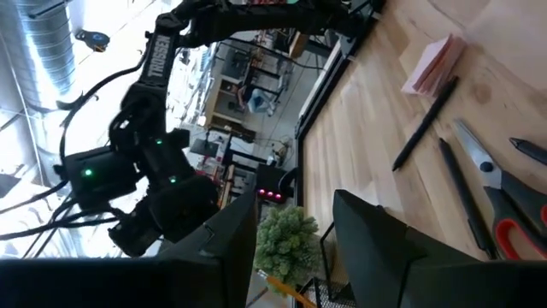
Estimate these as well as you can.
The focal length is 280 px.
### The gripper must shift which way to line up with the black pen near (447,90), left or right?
right

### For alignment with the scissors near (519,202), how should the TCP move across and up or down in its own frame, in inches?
right: 7.5 inches / down: 2.2 inches

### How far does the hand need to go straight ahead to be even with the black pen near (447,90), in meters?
approximately 0.250 meters

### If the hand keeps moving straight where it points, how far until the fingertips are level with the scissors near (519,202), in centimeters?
approximately 10.3 centimeters

